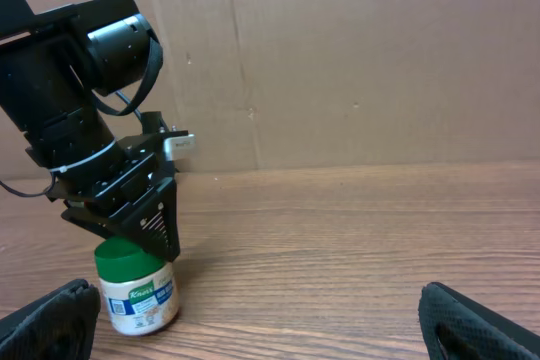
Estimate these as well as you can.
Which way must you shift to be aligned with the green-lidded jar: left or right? left
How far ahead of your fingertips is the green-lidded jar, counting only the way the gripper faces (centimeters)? 15.1 cm
